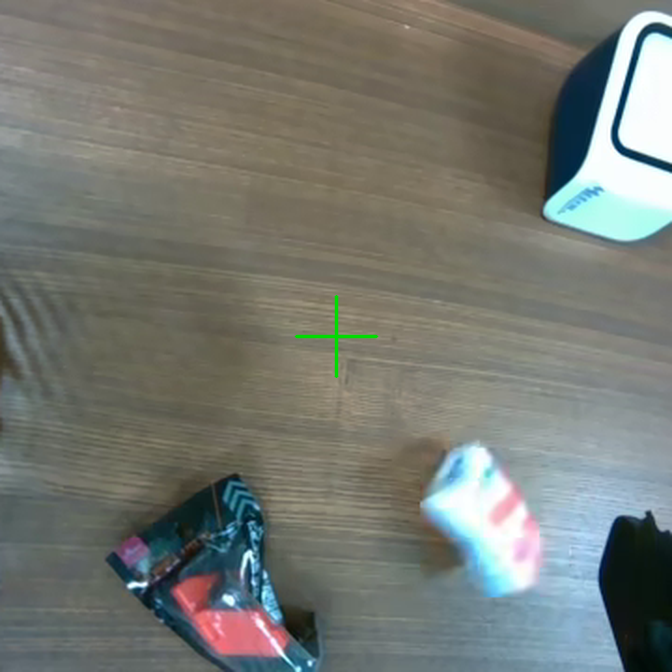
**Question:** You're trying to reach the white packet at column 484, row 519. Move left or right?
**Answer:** Right

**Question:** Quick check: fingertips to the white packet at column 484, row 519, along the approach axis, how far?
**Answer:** 7.3 inches

